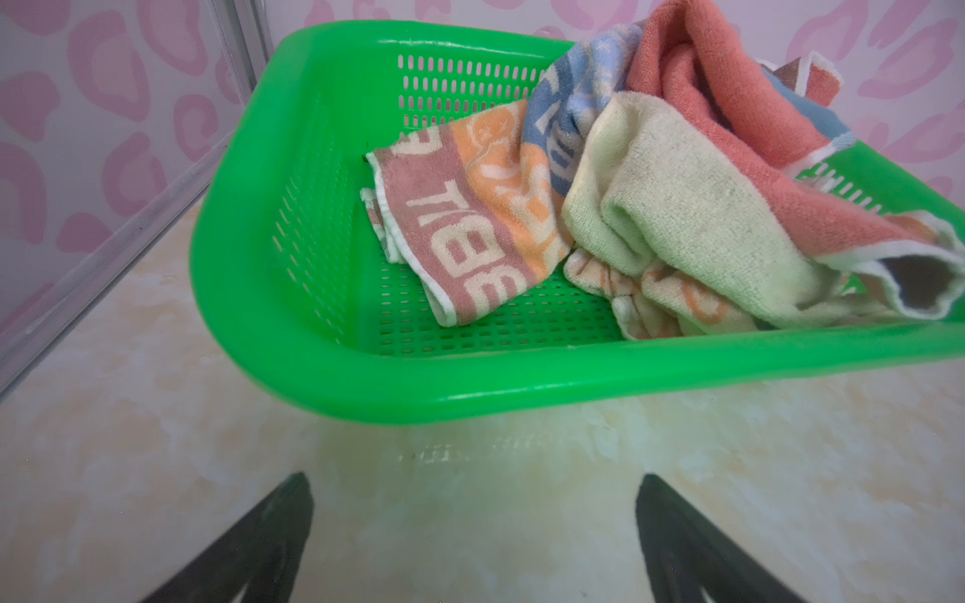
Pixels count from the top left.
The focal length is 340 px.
Operator: To centre the pale yellow-green towel at pixel [679, 209] in the photo, should the pale yellow-green towel at pixel [679, 209] be slid right or left, as seen from the camera? Answer in JSON.
Robot: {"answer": "left"}
Operator: Bucketing x into two bins where bin 0 is the left half, which does the part of the pale yellow-green towel at pixel [679, 209] fall in, column 0 or column 1? Answer in JSON.
Robot: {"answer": "column 1"}
